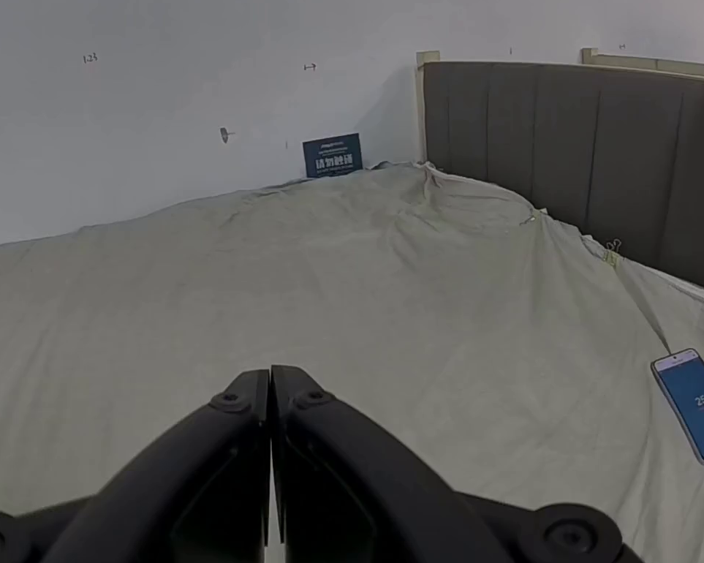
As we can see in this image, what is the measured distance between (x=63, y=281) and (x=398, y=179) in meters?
0.82

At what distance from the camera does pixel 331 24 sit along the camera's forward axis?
1.01m

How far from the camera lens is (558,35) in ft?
4.19

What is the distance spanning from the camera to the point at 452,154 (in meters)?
1.02

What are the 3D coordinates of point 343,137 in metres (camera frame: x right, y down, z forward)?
(-0.019, -0.421, 1.178)

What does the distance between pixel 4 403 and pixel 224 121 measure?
35.16 inches

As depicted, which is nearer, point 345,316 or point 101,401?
point 101,401

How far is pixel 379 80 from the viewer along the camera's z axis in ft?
3.73

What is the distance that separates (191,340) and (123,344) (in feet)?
0.34

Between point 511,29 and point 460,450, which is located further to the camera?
point 511,29

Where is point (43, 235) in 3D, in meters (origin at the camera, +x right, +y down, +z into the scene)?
(-0.896, -0.097, 0.986)

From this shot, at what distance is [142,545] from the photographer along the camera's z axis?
49 millimetres

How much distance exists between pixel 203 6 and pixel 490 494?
3.822 feet

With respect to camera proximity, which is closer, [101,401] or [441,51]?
[101,401]

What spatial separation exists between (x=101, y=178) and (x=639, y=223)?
123.1cm

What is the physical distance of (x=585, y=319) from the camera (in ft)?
1.67

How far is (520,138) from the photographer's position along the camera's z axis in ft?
2.51

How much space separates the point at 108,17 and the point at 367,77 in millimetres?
761

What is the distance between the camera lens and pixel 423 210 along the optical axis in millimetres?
845

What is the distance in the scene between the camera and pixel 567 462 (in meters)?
0.35

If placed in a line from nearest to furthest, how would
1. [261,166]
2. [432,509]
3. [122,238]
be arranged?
[432,509]
[122,238]
[261,166]

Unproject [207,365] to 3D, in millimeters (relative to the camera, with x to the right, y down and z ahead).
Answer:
(-178, 112, 503)

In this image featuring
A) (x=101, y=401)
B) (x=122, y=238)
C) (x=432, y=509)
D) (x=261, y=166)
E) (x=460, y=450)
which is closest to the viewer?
(x=432, y=509)
